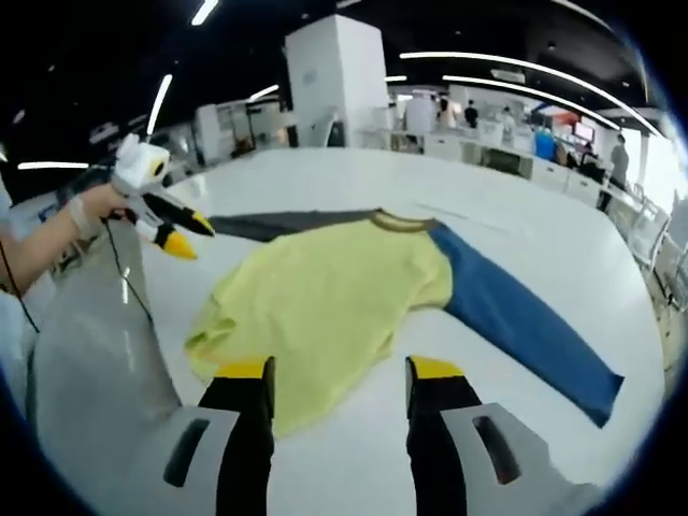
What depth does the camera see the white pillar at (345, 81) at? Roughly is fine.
Its depth is about 223 cm.
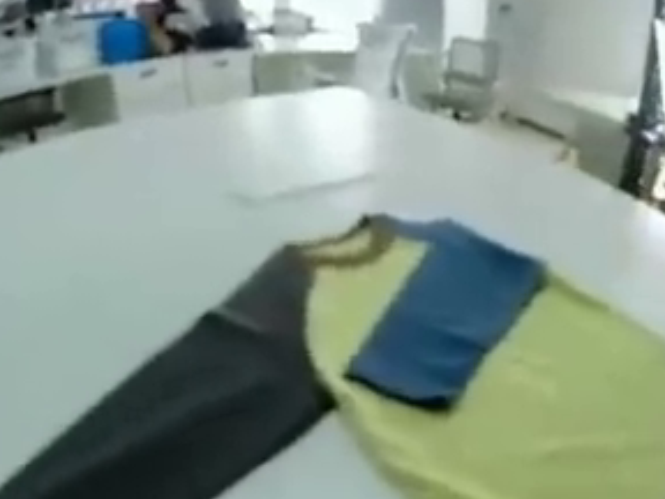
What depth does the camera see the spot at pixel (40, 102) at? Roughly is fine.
Its depth is about 292 cm.
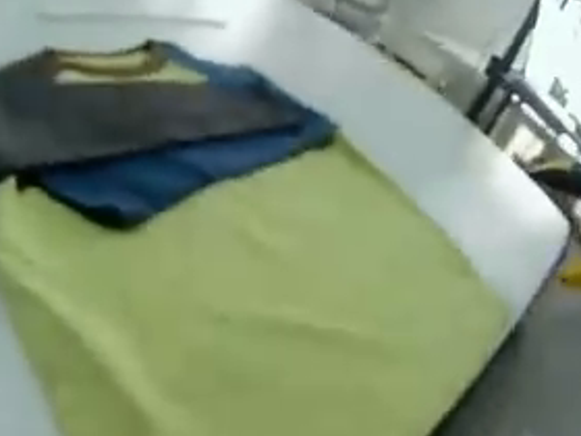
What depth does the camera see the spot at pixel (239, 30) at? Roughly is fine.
Its depth is about 65 cm.
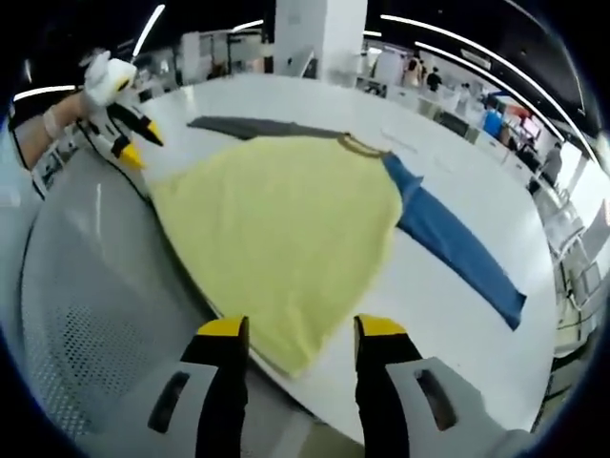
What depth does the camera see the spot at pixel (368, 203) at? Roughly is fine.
Its depth is about 30 cm.
